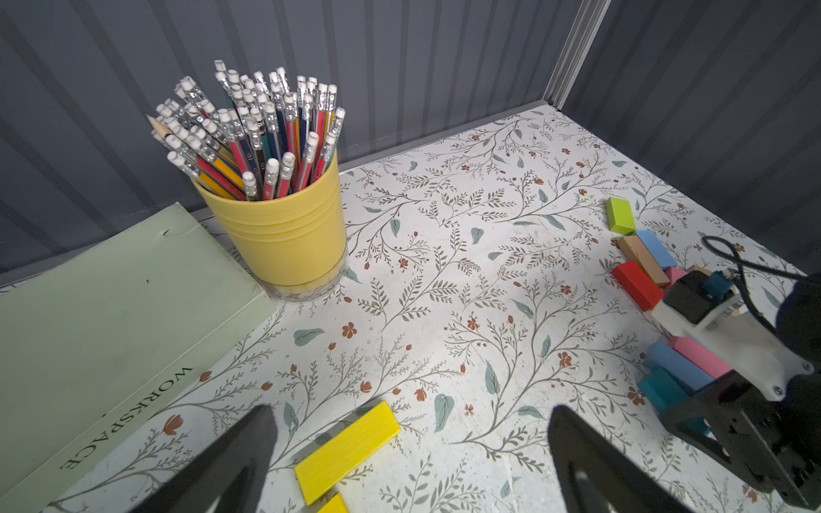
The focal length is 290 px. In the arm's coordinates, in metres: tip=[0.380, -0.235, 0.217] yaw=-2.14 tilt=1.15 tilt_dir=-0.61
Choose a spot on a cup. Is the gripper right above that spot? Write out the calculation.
Cup: pixel (283, 240)
Going straight down, the gripper lands at: (391, 470)
Offset right in the picture ~ -0.101 m
Offset up in the picture ~ 0.142 m
Picture right, in the arm's axes = (cos(yaw), sin(yaw)) = (cos(-2.14), sin(-2.14)) = (-0.539, -0.842)
Picture up, in the arm's axes = (-sin(yaw), cos(yaw)) = (0.842, -0.539)
Move = offset right * picture right + offset up * picture up = -0.101 * (-0.539, -0.842) + 0.142 * (0.842, -0.539) = (0.174, 0.009) m
New position = tip + move = (0.380, -0.235) + (0.174, 0.009) = (0.554, -0.226) m
Distance to move = sqrt(0.174**2 + 0.009**2) = 0.174 m
Lined up (within 0.02 m)? 0.174 >= 0.02, so no
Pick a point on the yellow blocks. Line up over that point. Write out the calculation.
Yellow blocks: pixel (347, 449)
Going straight down, the gripper lands at: (391, 470)
Offset right in the picture ~ -0.039 m
Offset up in the picture ~ 0.013 m
Picture right, in the arm's axes = (cos(yaw), sin(yaw)) = (cos(-2.14), sin(-2.14)) = (-0.539, -0.842)
Picture up, in the arm's axes = (-sin(yaw), cos(yaw)) = (0.842, -0.539)
Move = offset right * picture right + offset up * picture up = -0.039 * (-0.539, -0.842) + 0.013 * (0.842, -0.539) = (0.032, 0.026) m
New position = tip + move = (0.380, -0.235) + (0.032, 0.026) = (0.412, -0.209) m
Distance to move = sqrt(0.032**2 + 0.026**2) = 0.041 m
Lined up before moving (within 0.02 m)? 0.041 >= 0.02, so no
